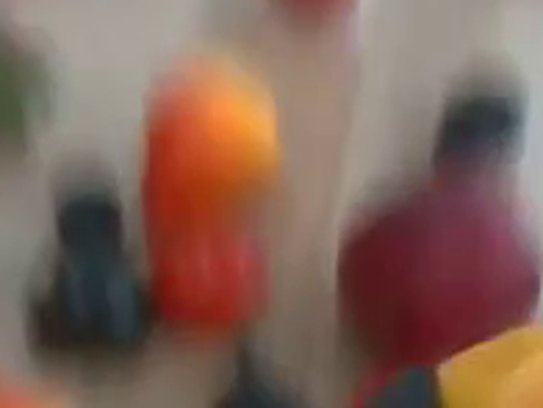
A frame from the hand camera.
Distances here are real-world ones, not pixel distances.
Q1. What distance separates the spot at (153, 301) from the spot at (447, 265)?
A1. Straight line: 0.062m.

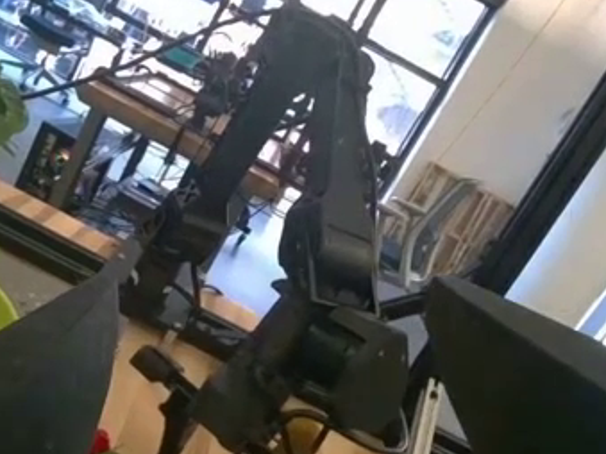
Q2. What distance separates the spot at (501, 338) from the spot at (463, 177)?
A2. Straight line: 3.791m.

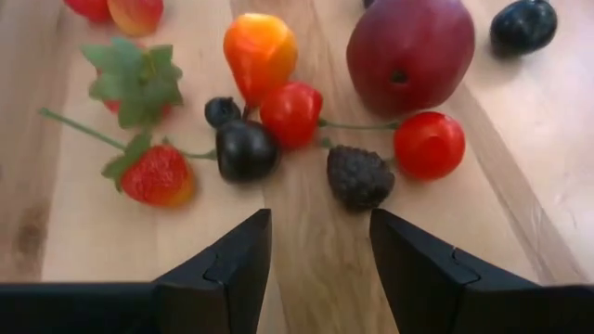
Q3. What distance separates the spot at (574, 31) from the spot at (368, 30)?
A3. Straight line: 0.122m.

